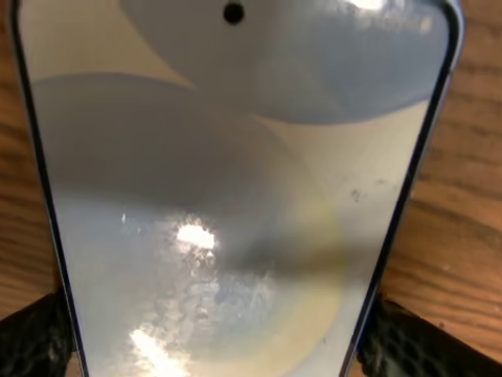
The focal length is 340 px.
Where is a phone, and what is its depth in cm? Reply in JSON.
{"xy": [232, 114], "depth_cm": 6.5}
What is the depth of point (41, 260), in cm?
8.9
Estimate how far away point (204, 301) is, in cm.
8.5
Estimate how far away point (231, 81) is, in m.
0.063
